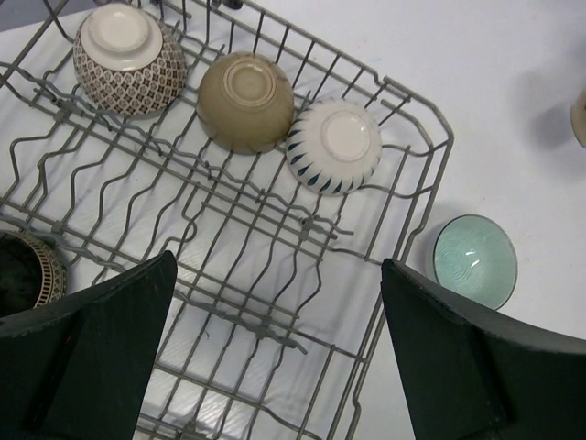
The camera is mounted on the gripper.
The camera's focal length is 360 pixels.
### Right or left: which way would the patterned bowl @ (129, 60) need to move to be horizontally centred in the frame?
(A) left (B) right
(B)

### Do the gripper's fingertips sit more than 7 inches away from the teal bowl @ (474, 257), measured in a straight line?
(A) No (B) Yes
(B)

### Should the teal bowl @ (474, 257) go down or up in the frame in order to reach the patterned bowl @ (129, 60)?
(A) down (B) up
(B)

### If the gripper were moved 8 inches forward, would its fingertips pass beyond the patterned bowl @ (129, 60)?
(A) Yes (B) No
(B)

